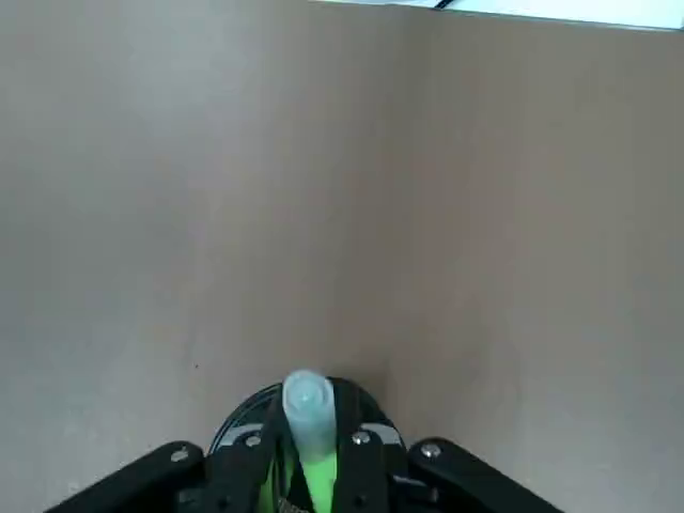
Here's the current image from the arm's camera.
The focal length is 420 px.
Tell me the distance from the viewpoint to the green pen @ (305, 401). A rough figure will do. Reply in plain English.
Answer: The z-distance from the camera to the green pen @ (305, 401) is 12 centimeters.
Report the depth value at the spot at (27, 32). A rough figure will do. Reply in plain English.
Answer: The spot at (27, 32) is at a depth of 36 centimeters.
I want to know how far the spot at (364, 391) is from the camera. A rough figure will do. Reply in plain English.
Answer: The z-distance from the camera to the spot at (364, 391) is 26 centimeters.
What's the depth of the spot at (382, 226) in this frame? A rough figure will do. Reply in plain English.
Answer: Measured from the camera, the spot at (382, 226) is 29 centimeters away.
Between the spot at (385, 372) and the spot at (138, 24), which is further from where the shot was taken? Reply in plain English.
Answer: Comparing the spot at (138, 24) with the spot at (385, 372), the object at greater depth is the spot at (138, 24).
